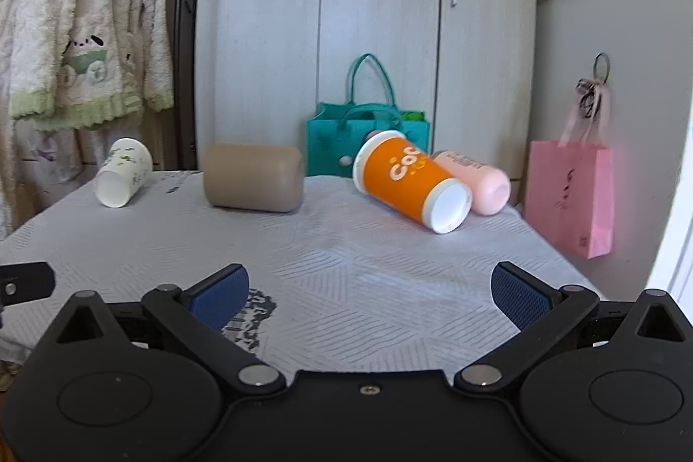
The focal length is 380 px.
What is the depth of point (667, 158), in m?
0.61
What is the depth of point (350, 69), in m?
1.04
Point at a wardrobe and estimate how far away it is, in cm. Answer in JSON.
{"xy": [364, 5], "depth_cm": 99.0}
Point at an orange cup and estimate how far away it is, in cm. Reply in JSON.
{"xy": [411, 179], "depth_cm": 40.5}
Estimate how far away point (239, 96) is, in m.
1.00
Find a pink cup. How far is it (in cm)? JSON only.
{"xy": [480, 179], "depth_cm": 43.5}
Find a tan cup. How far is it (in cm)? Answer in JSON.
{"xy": [254, 177], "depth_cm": 39.5}
